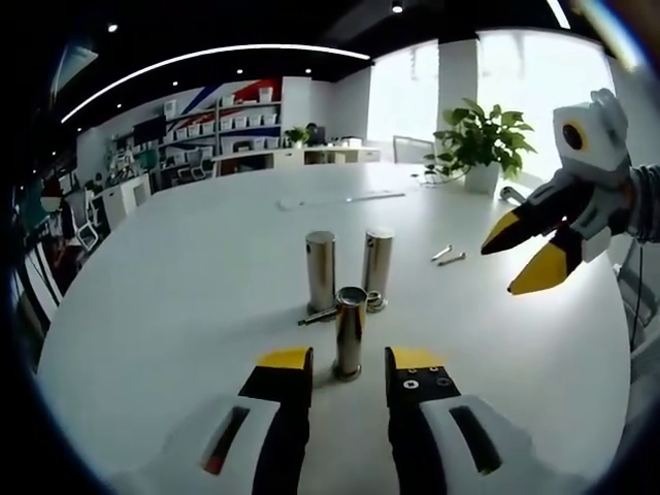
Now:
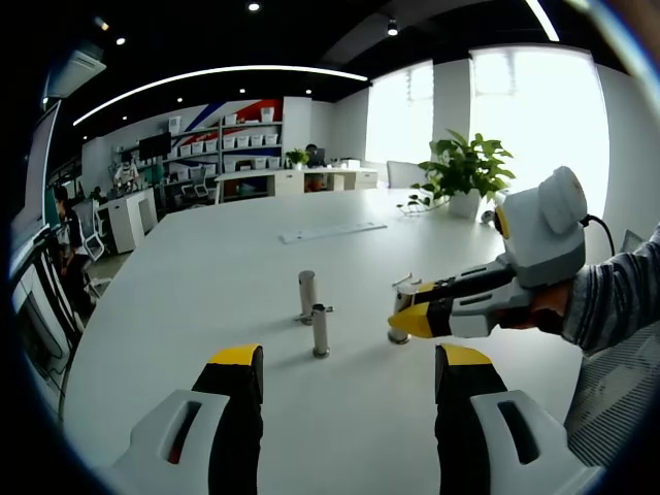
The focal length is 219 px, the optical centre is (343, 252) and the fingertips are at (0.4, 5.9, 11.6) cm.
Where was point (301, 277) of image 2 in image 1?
[310, 241]
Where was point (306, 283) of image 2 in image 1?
[319, 250]
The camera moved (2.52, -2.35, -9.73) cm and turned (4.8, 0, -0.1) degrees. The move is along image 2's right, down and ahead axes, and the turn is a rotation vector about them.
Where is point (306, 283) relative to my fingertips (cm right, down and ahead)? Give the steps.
In image 1: (319, 250)
Lens distortion: small
Corrected for the turn = (319, 250) rotated by (-4.8, 0, 0.1) degrees = (319, 268)
Shift in y = 268 − 283 = -15 px
Pixels from centre = 268 − 252 = 16 px
Depth = (focal length × move down − pixels from centre × move ahead) / shift = (219 × (-2.35) − 16 × (-9.73)) / (-15) = (-514.65 − (-155.68)) / (-15) = -358.97 / (-15) = 23.9 cm
Right of the camera = (x − centre x) × depth / focal length = (306 − 343) × 23.9 / 219 = -4.0 cm
Down from the camera = (y − centre y) × depth / focal length = (283 − 252) × 23.9 / 219 = 3.4 cm
From the fingertips = (right, down, depth) − fingertips = (-4.0, 3.4, 23.9) − (0.4, 5.9, 11.6) = (-4.4, -2.5, 12.3) cm
Between the fingers? no
